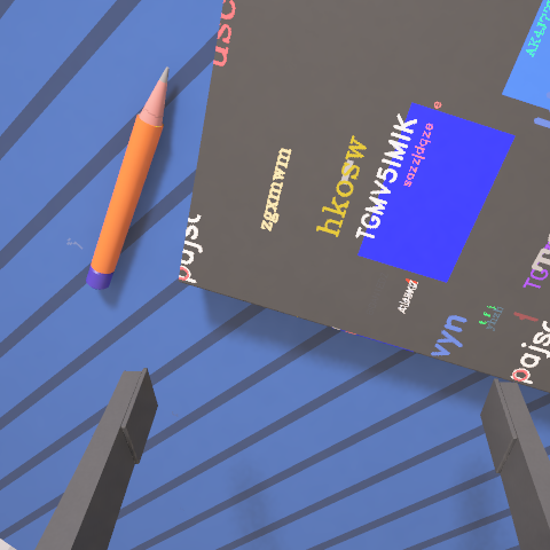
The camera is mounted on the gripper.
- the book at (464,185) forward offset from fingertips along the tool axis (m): 0.041
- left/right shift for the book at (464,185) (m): 0.041 right
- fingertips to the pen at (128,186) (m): 0.093
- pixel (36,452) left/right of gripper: left
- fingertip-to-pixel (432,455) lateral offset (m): 0.047 right
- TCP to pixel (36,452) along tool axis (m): 0.048
